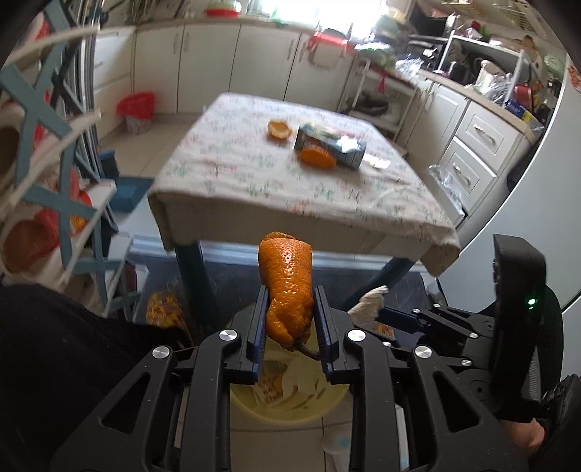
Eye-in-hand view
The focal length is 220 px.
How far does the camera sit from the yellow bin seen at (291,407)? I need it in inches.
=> About 14.3 inches.
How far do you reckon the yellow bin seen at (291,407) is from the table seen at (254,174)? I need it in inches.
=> About 17.5 inches.
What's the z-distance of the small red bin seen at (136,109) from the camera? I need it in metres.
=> About 0.982 metres.
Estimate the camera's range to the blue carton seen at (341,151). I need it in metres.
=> About 0.356 metres.
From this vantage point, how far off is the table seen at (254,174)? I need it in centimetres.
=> About 29.9 centimetres.
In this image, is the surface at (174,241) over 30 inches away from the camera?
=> No.
